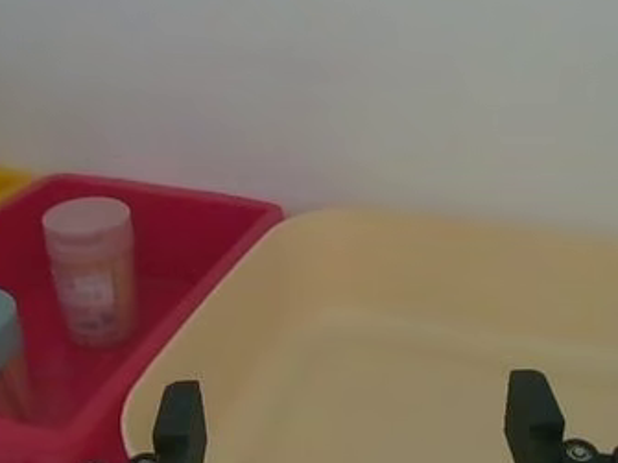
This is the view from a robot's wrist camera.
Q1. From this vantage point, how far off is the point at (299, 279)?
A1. 45.1 centimetres

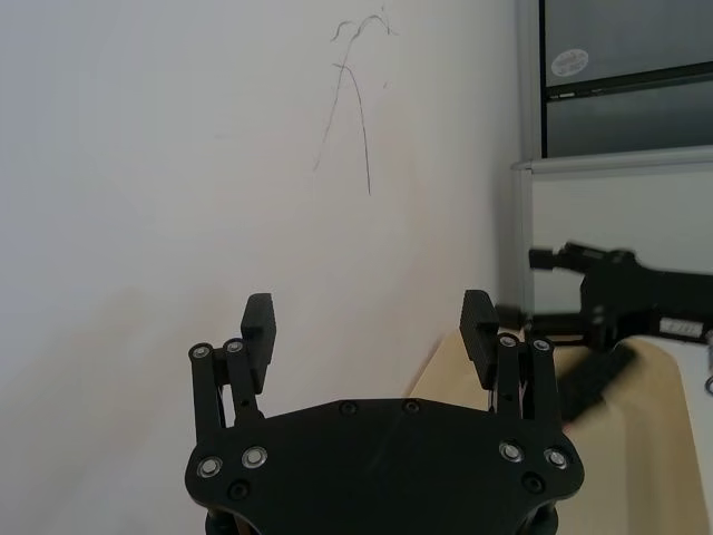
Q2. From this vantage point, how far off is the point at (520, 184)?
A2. 105.5 centimetres

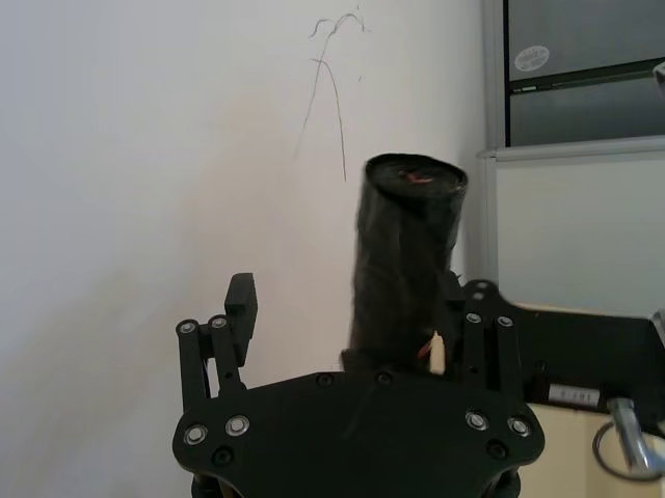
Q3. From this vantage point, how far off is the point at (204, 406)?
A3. 11.7 centimetres

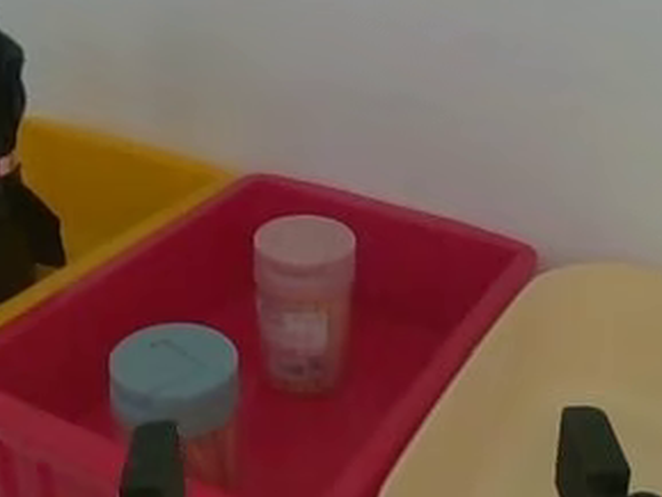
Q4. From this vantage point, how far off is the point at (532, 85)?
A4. 44.8 centimetres

